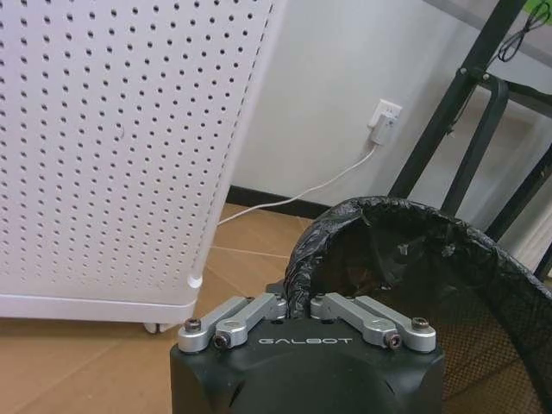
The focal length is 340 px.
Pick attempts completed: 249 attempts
(1) Please report the distance between the lens and the spot at pixel (206, 109).
Solution: 37.4 centimeters.
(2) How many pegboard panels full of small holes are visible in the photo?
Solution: There is one perforated panel visible.
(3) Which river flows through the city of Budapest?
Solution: The Danube
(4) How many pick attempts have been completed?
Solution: 249 attempts
(5) Range to the bin seen at (431, 259)?
Solution: 27.1 centimeters.
(6) the spot at pixel (56, 45) vs the spot at pixel (239, 172), which is further away
Solution: The spot at pixel (239, 172).
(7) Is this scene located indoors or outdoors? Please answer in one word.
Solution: Indoors
(8) Is distance camera to the spot at pixel (502, 234) smaller than 100 centimeters? Return a boolean.
Solution: False
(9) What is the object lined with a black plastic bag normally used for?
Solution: It is normally used for collecting rubbish.
